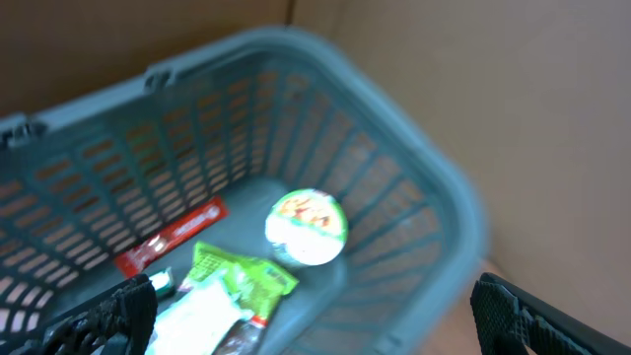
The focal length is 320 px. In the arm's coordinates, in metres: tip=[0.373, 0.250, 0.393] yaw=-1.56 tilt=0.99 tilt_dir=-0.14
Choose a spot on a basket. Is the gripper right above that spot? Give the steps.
Basket: at (250, 119)
Going straight down, the gripper lands at: (251, 340)
Gap right in the image ≈ -0.030 m
Gap up in the image ≈ 0.244 m
Image right, in the arm's axes = (cos(yaw), sin(yaw)) = (cos(-1.56), sin(-1.56)) = (0.011, -1.000)
Image up, in the arm's axes = (-sin(yaw), cos(yaw)) = (1.000, 0.011)
Move = gap right · image right + gap up · image up = -0.030 · (0.011, -1.000) + 0.244 · (1.000, 0.011) = (0.244, 0.033) m
New position = tip + move = (0.373, 0.250) + (0.244, 0.033) = (0.617, 0.283) m
Length of the move = √(0.244² + 0.033²) = 0.246 m
Lined up (within 0.02 m)? 0.246 ≥ 0.02, so no
